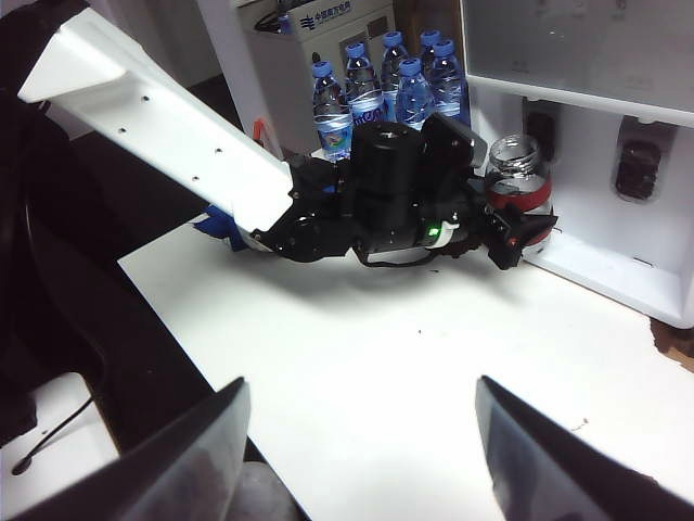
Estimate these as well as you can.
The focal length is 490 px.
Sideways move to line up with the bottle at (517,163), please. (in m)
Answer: right 0.158
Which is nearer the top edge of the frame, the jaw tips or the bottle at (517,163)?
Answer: the bottle at (517,163)
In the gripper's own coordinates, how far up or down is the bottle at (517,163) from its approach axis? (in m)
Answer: down 0.087
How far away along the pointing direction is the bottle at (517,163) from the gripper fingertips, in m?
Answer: 0.392
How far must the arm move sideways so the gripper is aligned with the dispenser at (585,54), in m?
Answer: right 0.182
